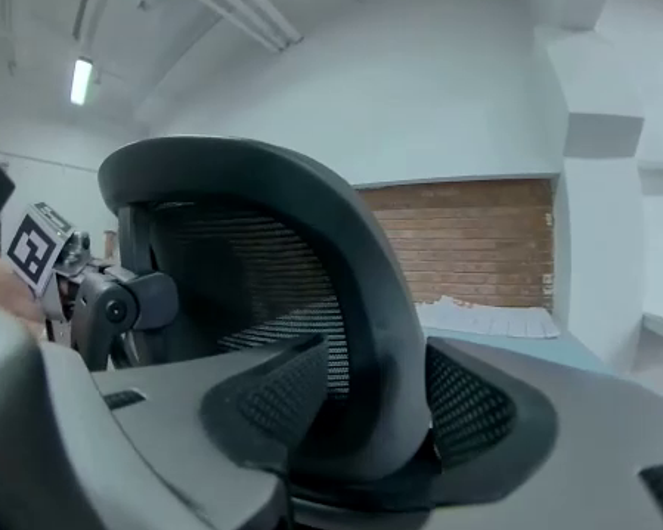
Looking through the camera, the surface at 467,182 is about 85.5 cm away.
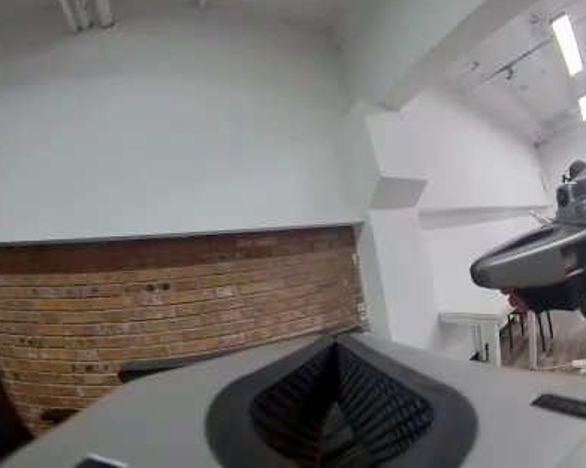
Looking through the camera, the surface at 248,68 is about 110.3 cm away.
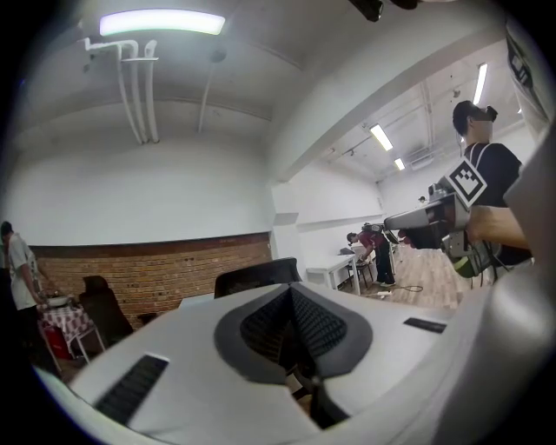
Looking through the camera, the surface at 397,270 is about 215.4 cm away.
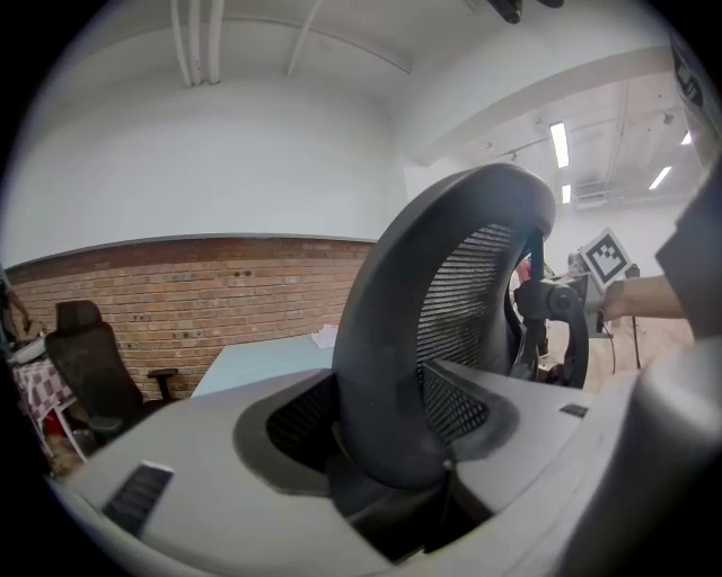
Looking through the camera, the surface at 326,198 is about 101.6 cm away.
